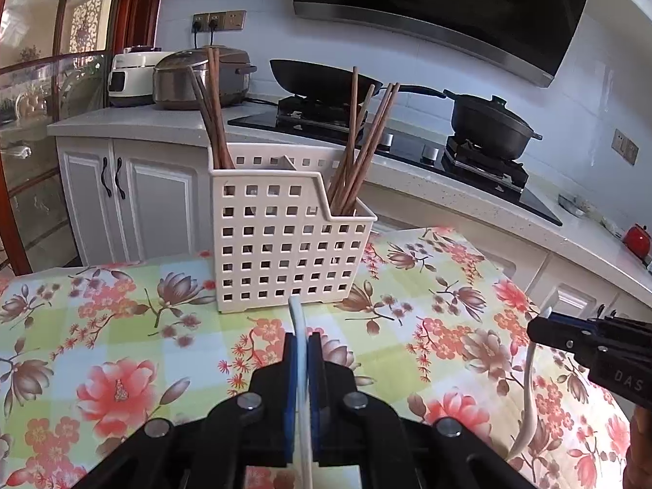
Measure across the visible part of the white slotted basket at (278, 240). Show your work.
Actual span ≈ 14.8 cm
Edge pixels: (290, 144), (298, 294)
Span in the image = √((298 - 290)² + (294 - 144)²) = 150 px
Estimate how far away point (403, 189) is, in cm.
49.2
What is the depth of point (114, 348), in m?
0.226
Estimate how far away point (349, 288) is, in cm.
31.4
